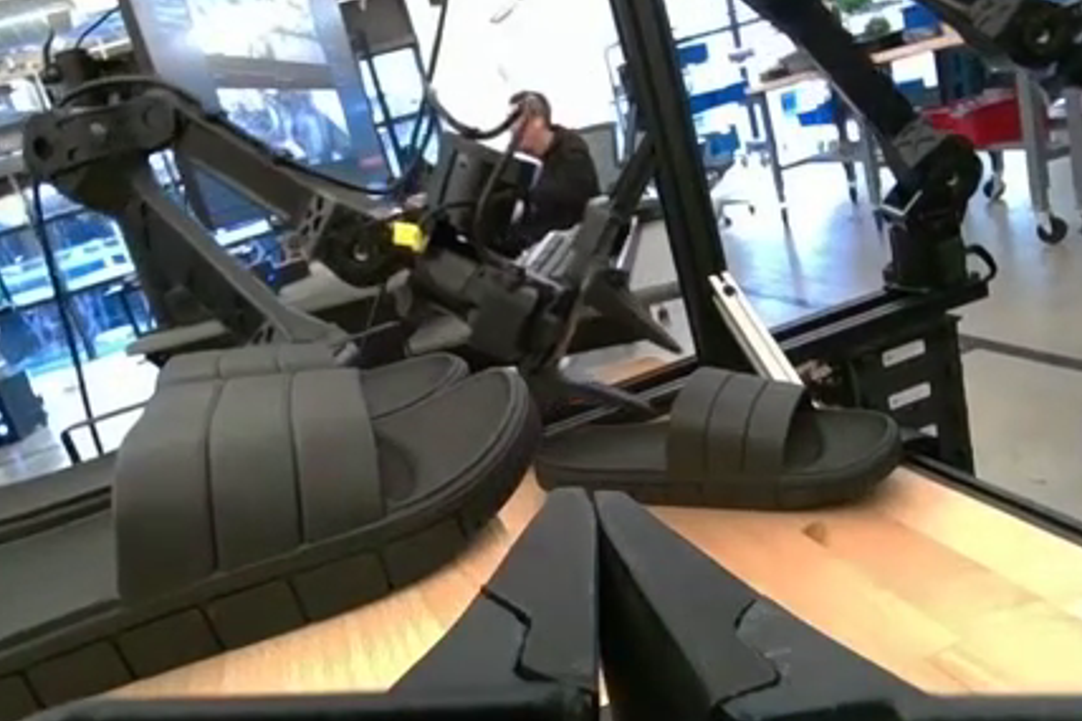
the broad strap at pixel (736, 408) real width	7.7 centimeters
